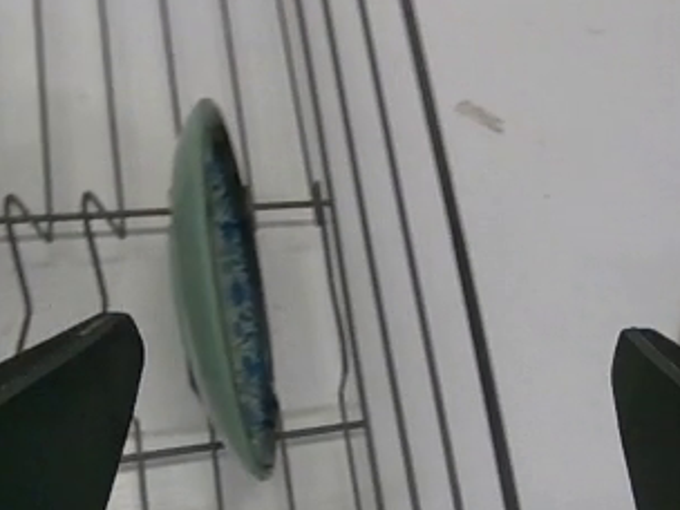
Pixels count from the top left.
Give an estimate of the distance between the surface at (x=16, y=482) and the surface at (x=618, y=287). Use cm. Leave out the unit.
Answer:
43.6
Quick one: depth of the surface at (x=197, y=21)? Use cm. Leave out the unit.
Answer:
47.7
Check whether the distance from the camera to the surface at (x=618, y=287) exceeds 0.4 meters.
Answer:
yes
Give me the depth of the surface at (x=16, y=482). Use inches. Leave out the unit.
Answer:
4.3
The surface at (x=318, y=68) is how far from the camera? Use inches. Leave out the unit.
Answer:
19.3
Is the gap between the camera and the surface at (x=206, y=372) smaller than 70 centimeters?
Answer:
yes
